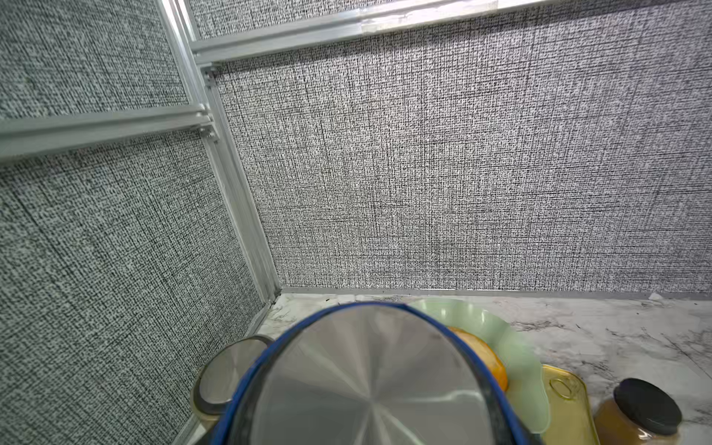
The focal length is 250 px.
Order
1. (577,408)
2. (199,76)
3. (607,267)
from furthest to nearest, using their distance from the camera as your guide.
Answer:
(607,267) > (199,76) > (577,408)

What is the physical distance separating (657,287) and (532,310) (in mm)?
270

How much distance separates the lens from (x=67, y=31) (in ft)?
0.95

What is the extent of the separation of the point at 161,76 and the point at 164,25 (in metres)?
0.07

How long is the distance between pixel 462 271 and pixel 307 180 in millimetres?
382

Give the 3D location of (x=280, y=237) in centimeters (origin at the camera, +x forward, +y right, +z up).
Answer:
(59.2, -19.8, -2.3)

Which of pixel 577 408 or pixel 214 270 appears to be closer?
pixel 577 408

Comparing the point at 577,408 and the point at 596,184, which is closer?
the point at 577,408

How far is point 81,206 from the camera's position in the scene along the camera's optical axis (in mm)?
302

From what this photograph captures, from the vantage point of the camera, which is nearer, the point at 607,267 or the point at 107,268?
the point at 107,268

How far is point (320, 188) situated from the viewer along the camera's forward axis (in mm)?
522

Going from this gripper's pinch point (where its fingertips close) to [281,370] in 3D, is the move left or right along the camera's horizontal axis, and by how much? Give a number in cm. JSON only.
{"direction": "left", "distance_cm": 2.4}

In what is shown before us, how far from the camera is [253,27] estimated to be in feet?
1.34

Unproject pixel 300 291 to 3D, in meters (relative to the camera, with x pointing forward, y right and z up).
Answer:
(0.640, -0.161, -0.157)

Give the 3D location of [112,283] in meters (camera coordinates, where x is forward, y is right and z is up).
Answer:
(0.330, -0.335, -0.071)

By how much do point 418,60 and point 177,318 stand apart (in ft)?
1.85

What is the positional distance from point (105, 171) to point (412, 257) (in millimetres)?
523

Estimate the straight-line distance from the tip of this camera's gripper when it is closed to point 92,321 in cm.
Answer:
40.4

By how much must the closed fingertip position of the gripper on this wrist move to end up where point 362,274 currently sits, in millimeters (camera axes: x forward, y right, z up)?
(500, -2, -58)

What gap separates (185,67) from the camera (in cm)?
42.1

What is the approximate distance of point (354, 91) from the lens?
43.0cm

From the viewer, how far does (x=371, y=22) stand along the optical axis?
1.195 ft

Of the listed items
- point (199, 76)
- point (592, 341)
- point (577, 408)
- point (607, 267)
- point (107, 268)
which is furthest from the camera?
point (607, 267)

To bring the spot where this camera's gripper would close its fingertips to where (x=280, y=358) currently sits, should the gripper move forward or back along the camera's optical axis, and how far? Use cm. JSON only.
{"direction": "back", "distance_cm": 1.9}

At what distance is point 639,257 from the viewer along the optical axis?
46.8 cm

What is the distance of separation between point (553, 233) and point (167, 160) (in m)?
0.71

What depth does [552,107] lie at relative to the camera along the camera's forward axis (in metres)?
0.40
